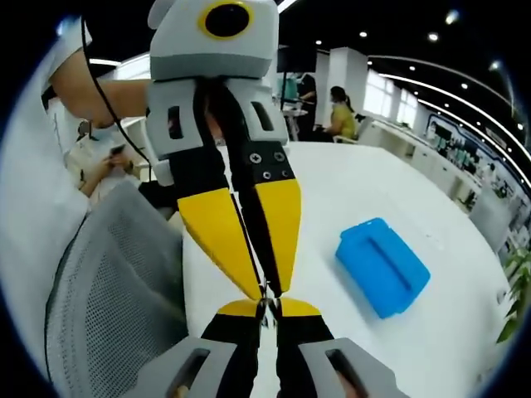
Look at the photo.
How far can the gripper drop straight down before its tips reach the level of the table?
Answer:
118 millimeters
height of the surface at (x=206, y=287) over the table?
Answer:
0 millimeters
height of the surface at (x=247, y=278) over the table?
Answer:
171 millimeters
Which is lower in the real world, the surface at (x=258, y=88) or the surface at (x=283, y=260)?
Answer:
the surface at (x=283, y=260)
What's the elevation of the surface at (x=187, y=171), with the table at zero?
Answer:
211 millimeters
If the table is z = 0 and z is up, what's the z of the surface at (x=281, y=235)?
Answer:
182 millimeters
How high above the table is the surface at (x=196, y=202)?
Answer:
201 millimeters
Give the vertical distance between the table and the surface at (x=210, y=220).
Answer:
193 millimeters
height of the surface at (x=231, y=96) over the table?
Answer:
241 millimeters
